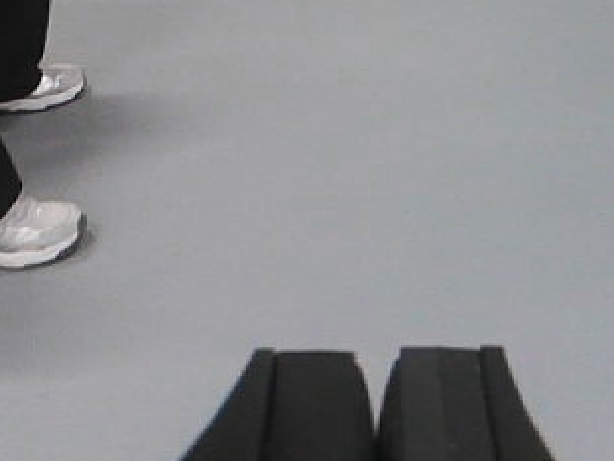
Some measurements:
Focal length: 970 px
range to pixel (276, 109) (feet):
6.1
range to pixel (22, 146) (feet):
6.1
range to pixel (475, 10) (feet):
6.8
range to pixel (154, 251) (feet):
5.1
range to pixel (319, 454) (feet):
0.4
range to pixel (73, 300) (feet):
4.9
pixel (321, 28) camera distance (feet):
6.8
